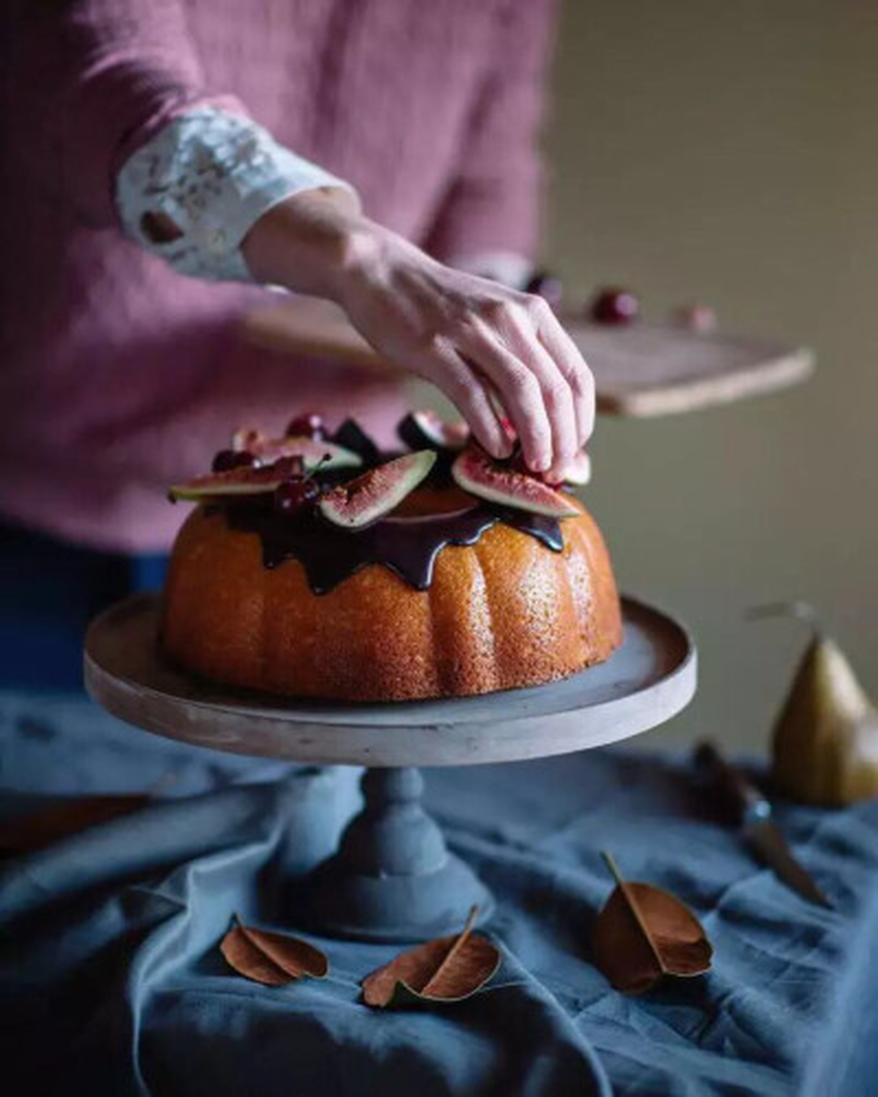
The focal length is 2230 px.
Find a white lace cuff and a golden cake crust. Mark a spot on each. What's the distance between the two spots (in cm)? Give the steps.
White lace cuff: pixel (209, 189), depth ~ 111.1 cm
Golden cake crust: pixel (391, 619), depth ~ 103.3 cm
Difference in the image plane ~ 23.1 cm
Depth difference = 111.1 - 103.3 = 7.8 cm
Straight-line distance = sqrt(difference in the image plane**2 + depth difference**2) = sqrt(23.1**2 + 7.8**2) = 24.4 cm
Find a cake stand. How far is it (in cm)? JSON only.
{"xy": [394, 753], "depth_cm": 97.7}
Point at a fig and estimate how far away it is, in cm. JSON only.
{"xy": [235, 481], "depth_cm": 108.7}
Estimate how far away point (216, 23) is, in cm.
143.0
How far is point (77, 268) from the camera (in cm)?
140.2
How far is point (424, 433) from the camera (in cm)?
116.3
